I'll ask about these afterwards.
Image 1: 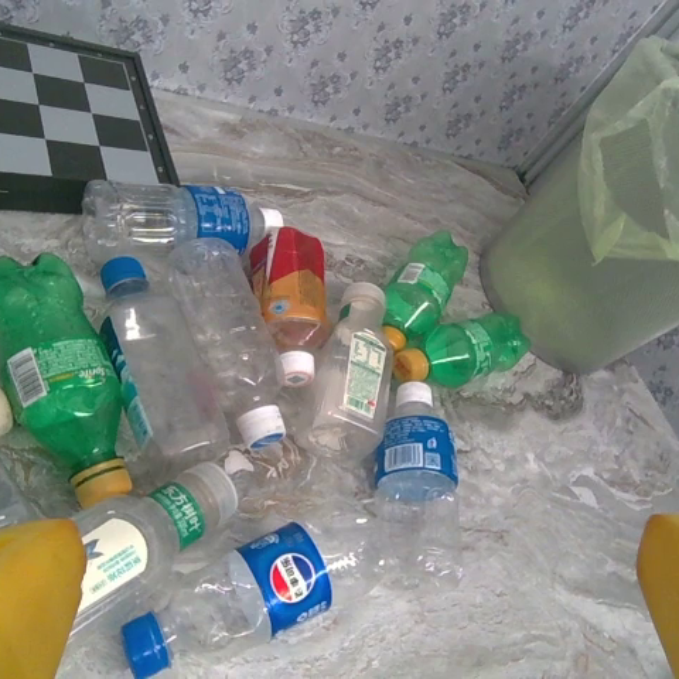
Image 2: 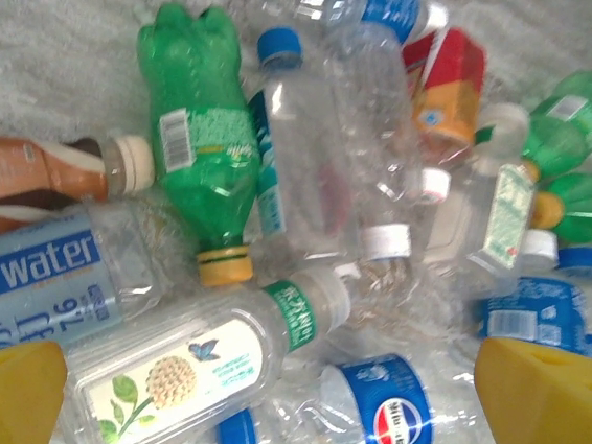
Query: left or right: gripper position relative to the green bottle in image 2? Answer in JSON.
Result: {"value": "right"}
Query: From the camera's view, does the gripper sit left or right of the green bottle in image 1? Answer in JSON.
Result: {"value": "right"}
